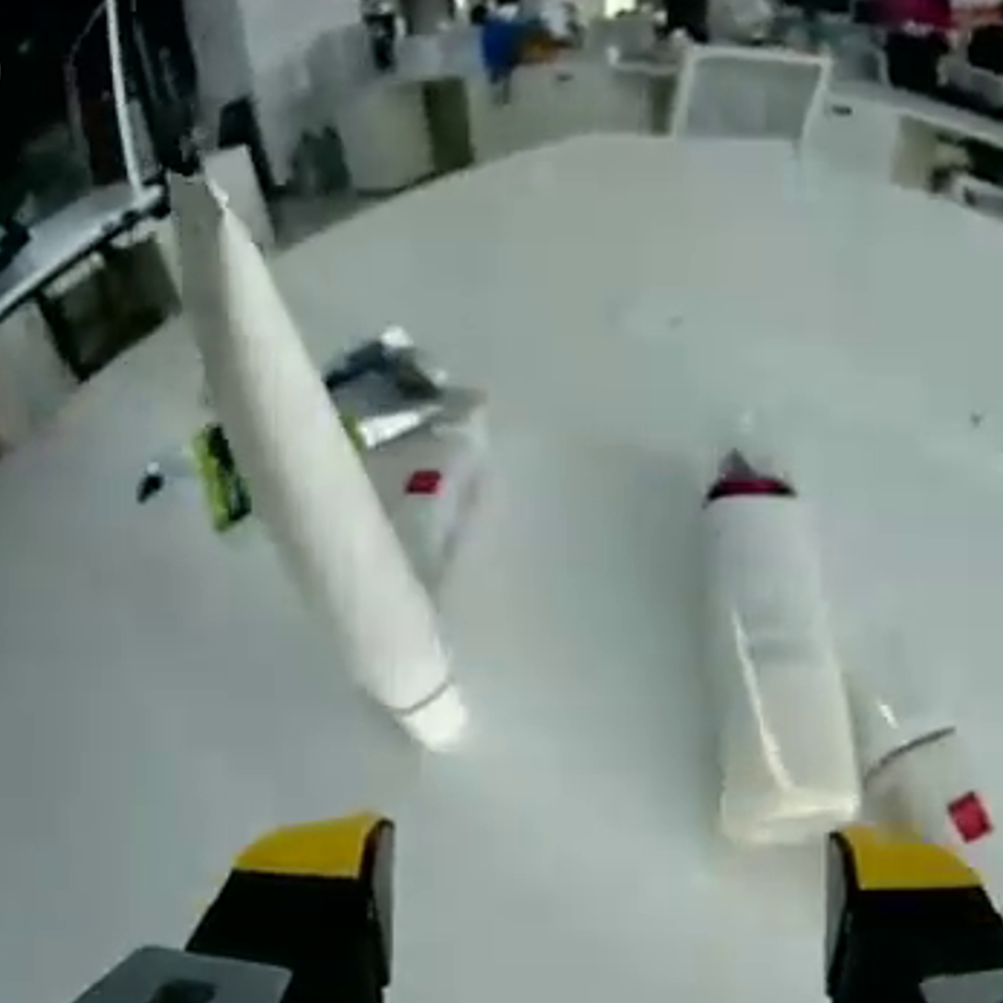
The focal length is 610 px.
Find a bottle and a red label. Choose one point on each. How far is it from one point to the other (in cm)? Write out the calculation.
Bottle: at (778, 700), depth ≈ 16.8 cm
Red label: at (966, 810), depth ≈ 14.7 cm
Difference across the image ≈ 6.7 cm
Depth difference = 16.8 - 14.7 = 2.1 cm
Total distance = sqrt(difference across the image^2 + depth difference^2) = sqrt(6.7^2 + 2.1^2) = 7.0 cm
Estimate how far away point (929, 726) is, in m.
0.167
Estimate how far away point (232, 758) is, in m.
0.199
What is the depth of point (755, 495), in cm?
22.2
